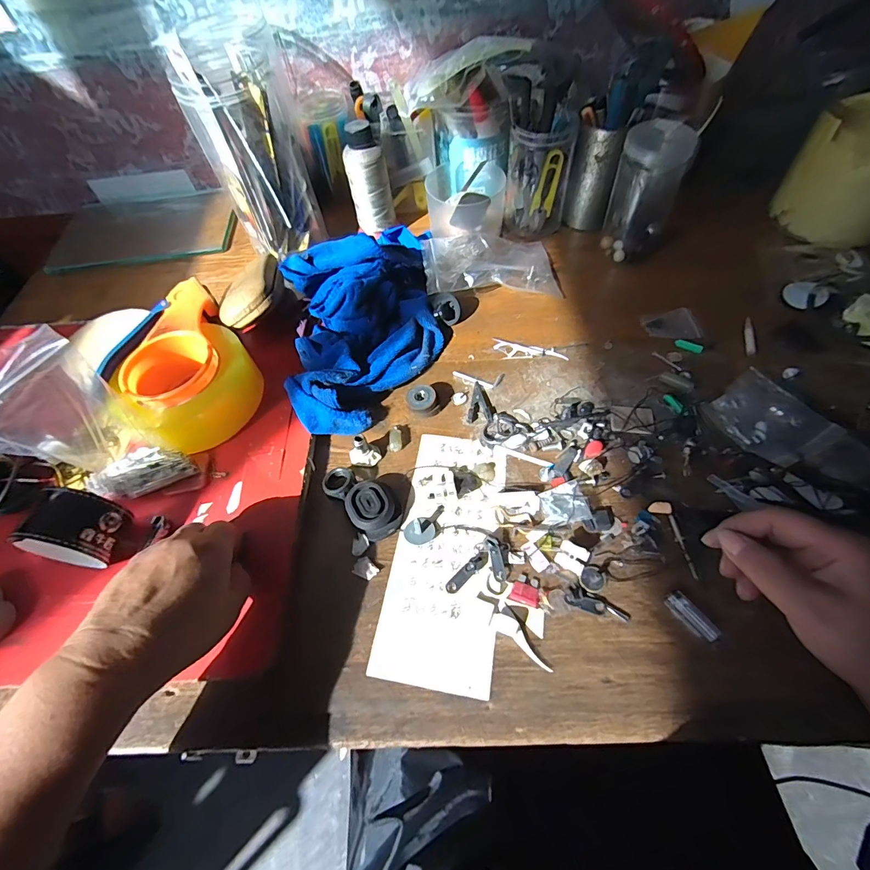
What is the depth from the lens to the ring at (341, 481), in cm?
35.4
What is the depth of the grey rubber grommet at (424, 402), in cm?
39.5
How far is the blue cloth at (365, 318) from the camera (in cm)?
44.1
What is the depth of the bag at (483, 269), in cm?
49.5
